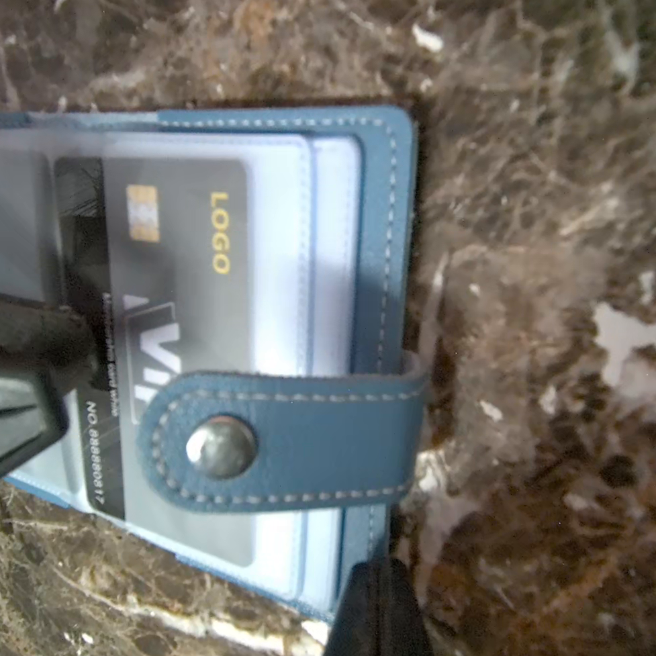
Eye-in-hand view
1. How does the arm need to move the fingertips, in the gripper frame, to reach the black VIP credit card @ (161, 273)?
(A) left: 1.8 inches, then down: 2.1 inches, then forward: 1.2 inches (B) left: 1.8 inches, then up: 2.1 inches, then forward: 1.2 inches (C) right: 1.8 inches, then up: 2.1 inches, then forward: 1.2 inches (D) right: 1.8 inches, then down: 2.1 inches, then forward: 1.2 inches
(B)
